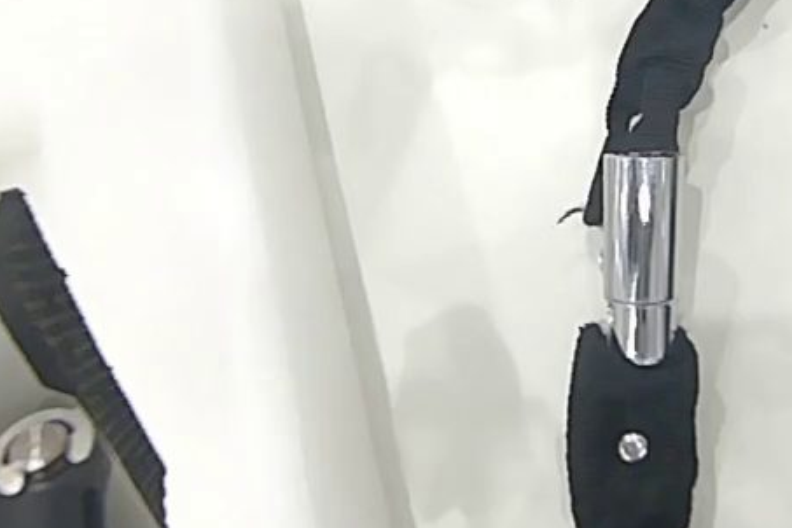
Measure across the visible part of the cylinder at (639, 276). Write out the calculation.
True size: about 4.9 cm
Opposite edges: (639, 152), (639, 366)
Size in the image = 366 - 152 = 214 px
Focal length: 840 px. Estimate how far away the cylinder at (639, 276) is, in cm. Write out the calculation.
Distance from the camera = focal length * true size / size in the image = 840 * 4.9 / 214 = 19.2 cm
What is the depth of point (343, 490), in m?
0.202
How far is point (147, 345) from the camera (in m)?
0.219
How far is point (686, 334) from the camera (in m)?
0.199
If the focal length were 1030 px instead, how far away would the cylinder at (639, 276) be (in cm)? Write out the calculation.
Distance from the camera = focal length * true size / size in the image = 1030 * 4.9 / 214 = 23.6 cm
